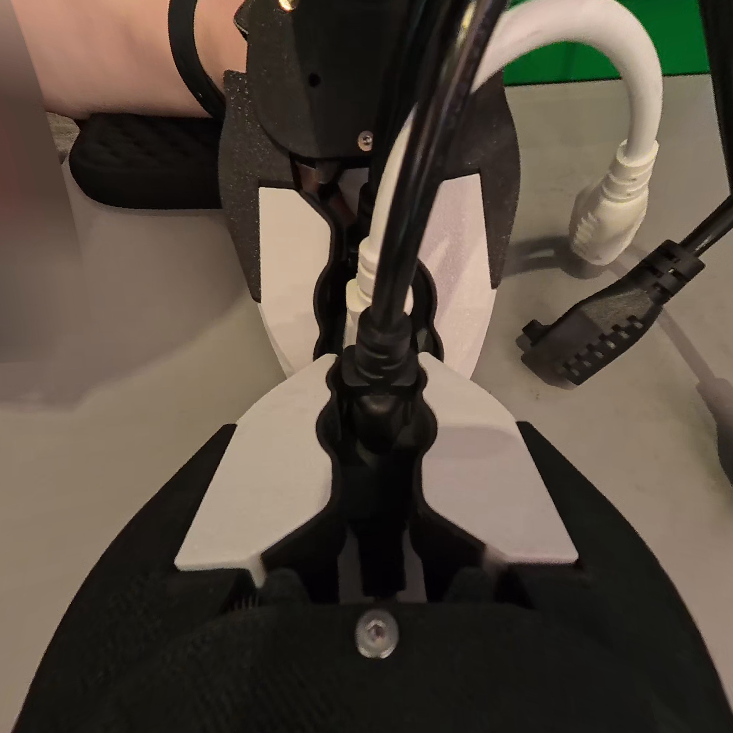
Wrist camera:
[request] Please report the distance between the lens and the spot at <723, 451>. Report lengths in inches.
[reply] 6.0 inches.
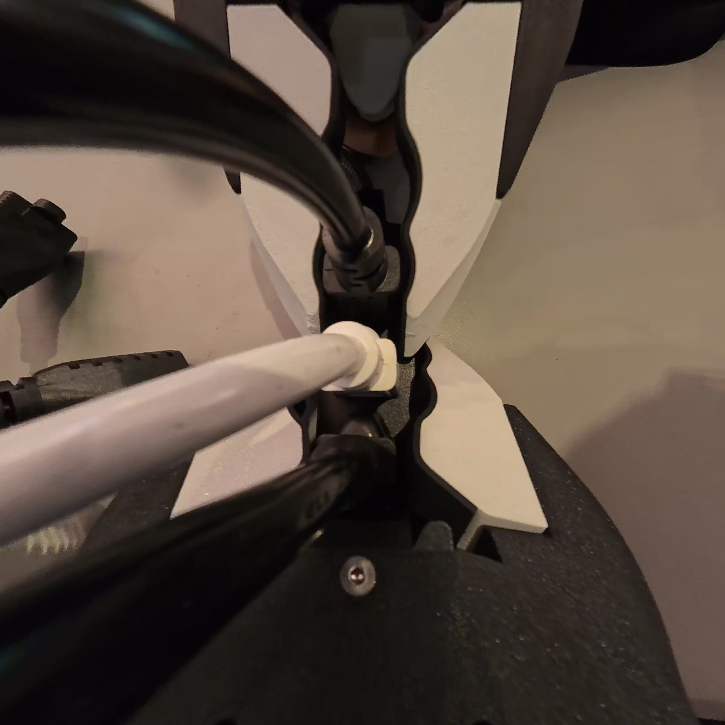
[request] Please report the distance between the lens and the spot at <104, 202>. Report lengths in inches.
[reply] 6.4 inches.
